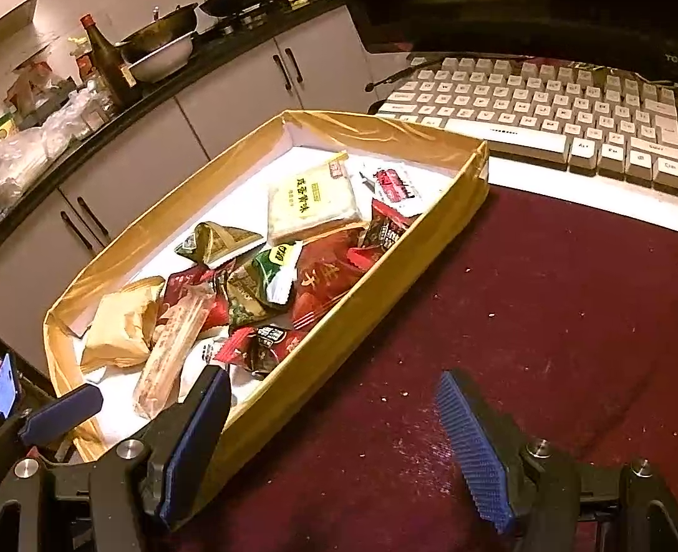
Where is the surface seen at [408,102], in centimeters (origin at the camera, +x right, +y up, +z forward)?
(6.7, 16.5, 33.7)

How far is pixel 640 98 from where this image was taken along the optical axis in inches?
9.16

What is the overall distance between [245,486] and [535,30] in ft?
1.432

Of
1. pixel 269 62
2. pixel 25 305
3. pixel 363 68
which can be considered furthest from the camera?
pixel 363 68

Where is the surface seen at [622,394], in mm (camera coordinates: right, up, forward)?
(138, -58, 143)

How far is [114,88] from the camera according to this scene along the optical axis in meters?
0.750

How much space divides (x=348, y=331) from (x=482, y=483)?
0.121 metres

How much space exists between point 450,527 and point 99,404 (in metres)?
0.196

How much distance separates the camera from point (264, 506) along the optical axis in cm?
16.2

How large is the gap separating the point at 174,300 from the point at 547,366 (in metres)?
0.245

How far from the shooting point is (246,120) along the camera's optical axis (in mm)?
1052

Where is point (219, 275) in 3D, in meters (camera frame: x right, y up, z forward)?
(-0.082, 0.001, 0.256)

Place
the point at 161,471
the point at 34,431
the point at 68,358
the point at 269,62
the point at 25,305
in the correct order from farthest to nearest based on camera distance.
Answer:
the point at 269,62 → the point at 25,305 → the point at 68,358 → the point at 34,431 → the point at 161,471

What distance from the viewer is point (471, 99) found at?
0.309 metres

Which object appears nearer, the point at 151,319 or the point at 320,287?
the point at 320,287

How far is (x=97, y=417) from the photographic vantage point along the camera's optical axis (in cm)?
22.1

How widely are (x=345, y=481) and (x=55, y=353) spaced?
234mm

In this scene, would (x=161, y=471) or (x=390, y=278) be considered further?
(x=390, y=278)

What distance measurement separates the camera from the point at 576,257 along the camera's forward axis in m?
0.205

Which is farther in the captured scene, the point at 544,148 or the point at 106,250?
the point at 106,250

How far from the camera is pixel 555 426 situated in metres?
0.148

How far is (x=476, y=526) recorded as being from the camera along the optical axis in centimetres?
13.0

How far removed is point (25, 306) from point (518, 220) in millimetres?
1032
